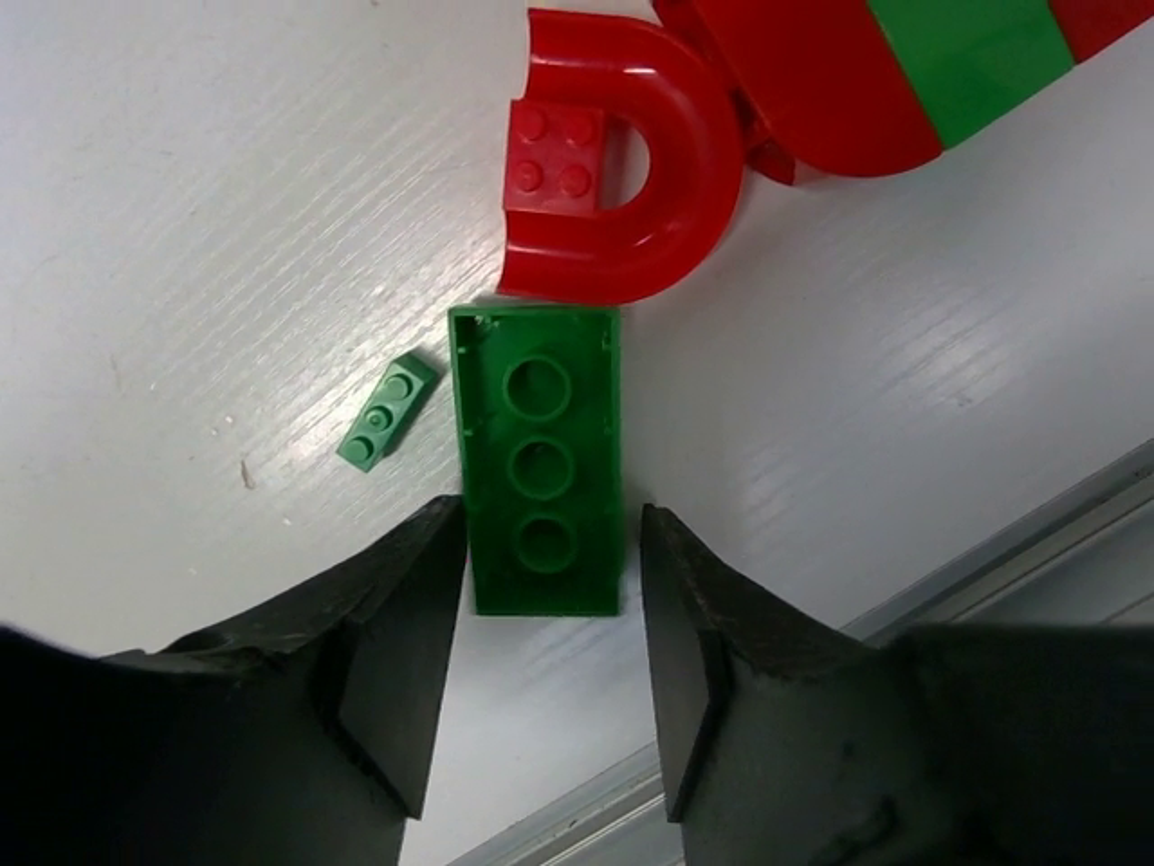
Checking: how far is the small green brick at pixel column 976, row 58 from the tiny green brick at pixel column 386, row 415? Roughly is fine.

I'd say 11 centimetres.

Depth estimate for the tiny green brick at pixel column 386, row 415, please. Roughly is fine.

I'd say 14 centimetres.

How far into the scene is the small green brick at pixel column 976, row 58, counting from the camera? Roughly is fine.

Roughly 10 centimetres from the viewpoint.

